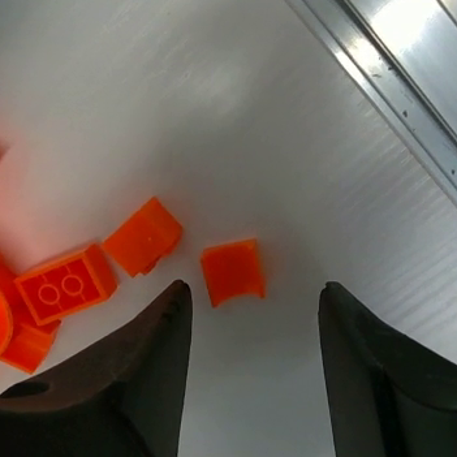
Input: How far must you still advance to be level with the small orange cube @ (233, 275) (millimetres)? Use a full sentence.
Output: The gripper's remaining advance to be level with the small orange cube @ (233, 275) is 5 mm.
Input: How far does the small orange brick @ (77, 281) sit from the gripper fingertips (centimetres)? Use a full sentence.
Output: Measured at the fingertips, my distance to the small orange brick @ (77, 281) is 5.1 cm.
